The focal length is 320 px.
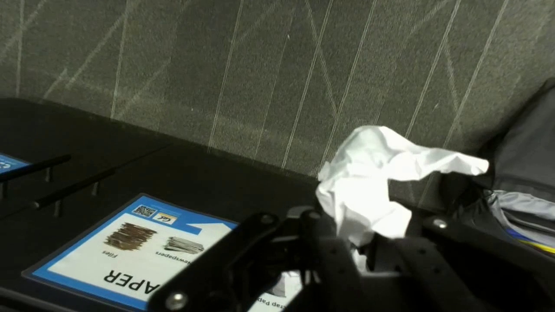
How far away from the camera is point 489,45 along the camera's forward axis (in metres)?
0.836

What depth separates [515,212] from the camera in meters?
0.731

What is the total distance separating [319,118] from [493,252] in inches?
32.64

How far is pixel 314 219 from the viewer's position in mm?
125

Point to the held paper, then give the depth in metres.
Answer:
[368, 186], 0.139 metres

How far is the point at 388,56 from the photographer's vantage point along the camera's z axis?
34.04 inches

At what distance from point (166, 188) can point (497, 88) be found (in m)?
0.875

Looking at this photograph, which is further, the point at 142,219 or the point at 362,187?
the point at 142,219

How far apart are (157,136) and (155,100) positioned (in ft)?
0.360

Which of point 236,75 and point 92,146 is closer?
point 92,146

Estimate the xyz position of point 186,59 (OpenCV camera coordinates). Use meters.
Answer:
(-0.267, -0.283, 0.916)

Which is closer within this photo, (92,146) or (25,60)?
(92,146)

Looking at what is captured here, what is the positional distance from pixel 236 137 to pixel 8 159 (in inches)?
21.22

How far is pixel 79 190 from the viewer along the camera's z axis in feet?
1.610

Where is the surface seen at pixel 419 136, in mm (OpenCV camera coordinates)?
(399, -60, 904)

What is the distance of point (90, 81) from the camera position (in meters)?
0.956

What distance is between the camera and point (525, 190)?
733 millimetres

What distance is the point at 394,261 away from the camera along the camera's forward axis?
110 mm
